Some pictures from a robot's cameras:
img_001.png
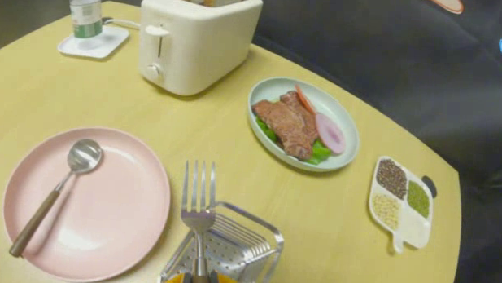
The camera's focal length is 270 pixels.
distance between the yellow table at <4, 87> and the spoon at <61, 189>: 31.5 centimeters
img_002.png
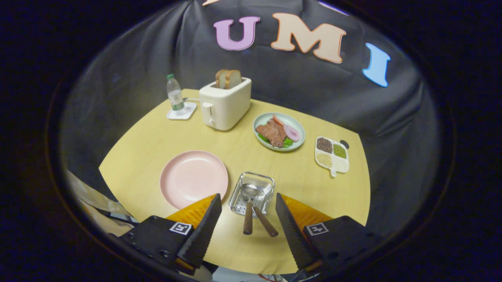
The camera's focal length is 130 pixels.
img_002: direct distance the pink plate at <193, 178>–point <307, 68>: 69.3 centimeters
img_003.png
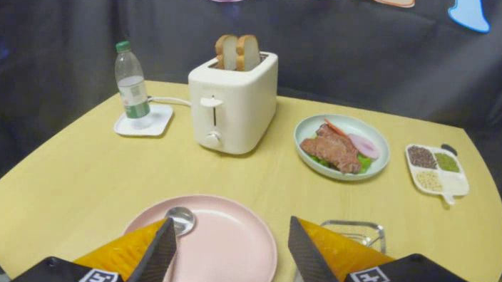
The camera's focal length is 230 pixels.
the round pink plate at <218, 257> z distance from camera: 26.3 centimeters
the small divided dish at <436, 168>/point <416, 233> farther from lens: the small divided dish at <436, 168>
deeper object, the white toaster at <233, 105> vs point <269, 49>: point <269, 49>
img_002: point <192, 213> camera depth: 9.0 centimeters
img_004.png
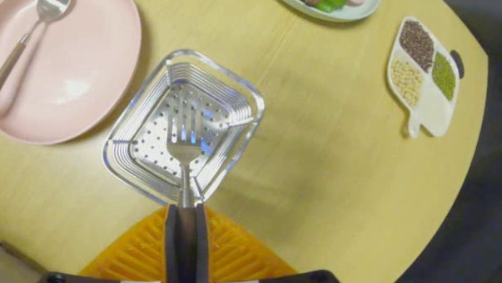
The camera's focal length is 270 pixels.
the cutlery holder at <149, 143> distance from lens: 24.2 centimeters
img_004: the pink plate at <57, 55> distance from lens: 22.0 centimeters
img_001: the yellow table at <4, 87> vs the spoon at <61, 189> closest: the spoon
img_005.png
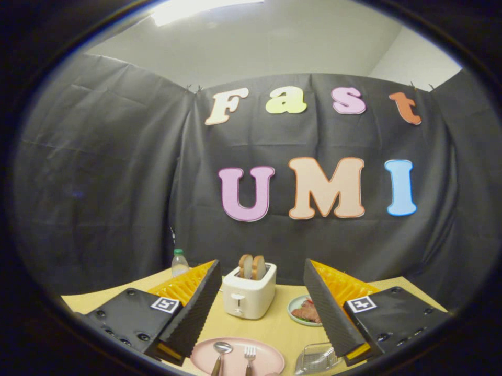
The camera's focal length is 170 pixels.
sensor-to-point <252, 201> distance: 80.9 centimeters
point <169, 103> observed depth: 94.3 centimeters
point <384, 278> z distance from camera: 51.0 centimeters
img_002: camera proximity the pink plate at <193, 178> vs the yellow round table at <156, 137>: the pink plate
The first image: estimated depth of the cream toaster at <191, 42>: 32.7 centimeters
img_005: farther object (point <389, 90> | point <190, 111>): point <190, 111>
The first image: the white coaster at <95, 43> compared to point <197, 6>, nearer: point <197, 6>
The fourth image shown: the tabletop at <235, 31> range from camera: 27.1 centimeters
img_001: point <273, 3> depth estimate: 58.2 centimeters
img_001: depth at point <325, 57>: 62.6 centimeters
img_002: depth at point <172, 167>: 32.6 centimeters
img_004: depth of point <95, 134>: 23.7 centimeters
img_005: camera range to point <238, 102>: 94.5 centimeters
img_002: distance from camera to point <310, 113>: 64.8 centimeters
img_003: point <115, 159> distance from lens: 41.1 centimeters
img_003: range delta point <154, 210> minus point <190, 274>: 5.7 centimeters
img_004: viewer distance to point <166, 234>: 10.9 centimeters
